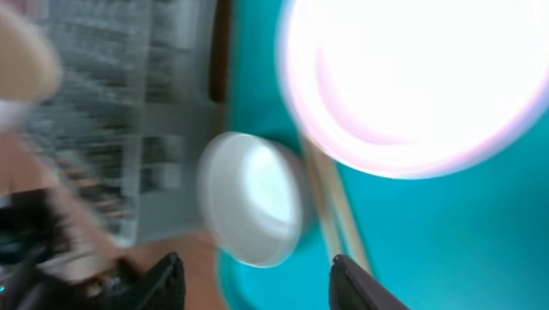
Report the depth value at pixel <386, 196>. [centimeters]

It's roughly 27.3 cm from the lens.

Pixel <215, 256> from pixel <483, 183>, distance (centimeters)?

Straight line: 31.0 cm.

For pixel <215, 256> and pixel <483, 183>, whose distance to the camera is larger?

Pixel <215, 256> is farther.

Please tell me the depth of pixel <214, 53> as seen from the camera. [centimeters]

36.5 cm or so.

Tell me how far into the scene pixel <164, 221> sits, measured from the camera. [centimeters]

I'd estimate 38.2 cm.

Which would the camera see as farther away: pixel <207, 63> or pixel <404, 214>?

Pixel <207, 63> is more distant.

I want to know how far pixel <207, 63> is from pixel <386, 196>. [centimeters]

21.9 cm

